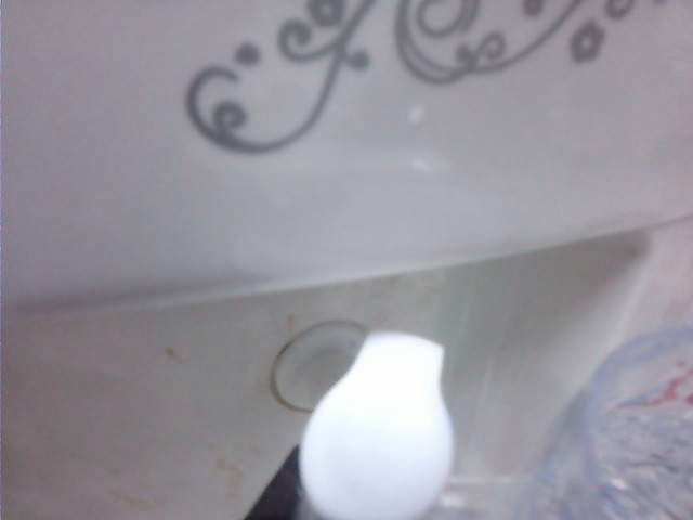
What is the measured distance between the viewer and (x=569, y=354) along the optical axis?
135 millimetres

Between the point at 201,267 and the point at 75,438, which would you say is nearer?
the point at 201,267

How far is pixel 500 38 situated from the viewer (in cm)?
7.3

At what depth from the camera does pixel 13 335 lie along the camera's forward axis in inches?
4.15

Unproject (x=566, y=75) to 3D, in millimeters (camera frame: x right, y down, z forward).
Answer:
(34, -30, 80)

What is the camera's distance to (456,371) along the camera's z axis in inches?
6.28

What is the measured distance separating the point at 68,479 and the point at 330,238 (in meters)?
0.107

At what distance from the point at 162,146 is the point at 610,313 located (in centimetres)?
10.9

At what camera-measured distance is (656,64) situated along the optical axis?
8.5 cm

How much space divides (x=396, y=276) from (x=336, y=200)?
0.216 feet

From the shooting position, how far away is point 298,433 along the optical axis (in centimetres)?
15.2

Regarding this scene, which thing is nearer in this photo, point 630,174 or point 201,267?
point 201,267

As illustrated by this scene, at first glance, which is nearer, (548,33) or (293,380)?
(548,33)

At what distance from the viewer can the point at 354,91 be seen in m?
0.068

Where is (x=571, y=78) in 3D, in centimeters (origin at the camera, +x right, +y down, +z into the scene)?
(3.5, -3.0, 8.1)

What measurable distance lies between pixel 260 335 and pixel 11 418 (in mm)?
59

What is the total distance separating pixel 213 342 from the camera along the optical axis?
0.408ft
